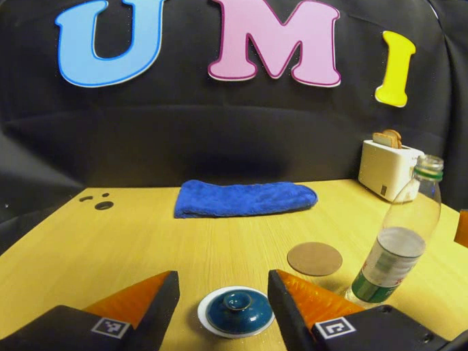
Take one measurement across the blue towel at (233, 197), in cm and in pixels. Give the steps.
Physical span ≈ 34.5 cm
Edge pixels: (177, 199), (316, 195)
Span in the image = √((316 − 177)² + (199 − 195)²) = 139 px
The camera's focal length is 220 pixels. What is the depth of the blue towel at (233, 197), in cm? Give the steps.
Distance from the camera = focal length × physical span ÷ span in the image = 220 × 34.5 ÷ 139 = 54.6 cm
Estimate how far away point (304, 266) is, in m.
0.29
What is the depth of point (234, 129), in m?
0.55
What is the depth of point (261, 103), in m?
0.52
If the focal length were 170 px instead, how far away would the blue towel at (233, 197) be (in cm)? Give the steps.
Distance from the camera = focal length × physical span ÷ span in the image = 170 × 34.5 ÷ 139 = 42.2 cm
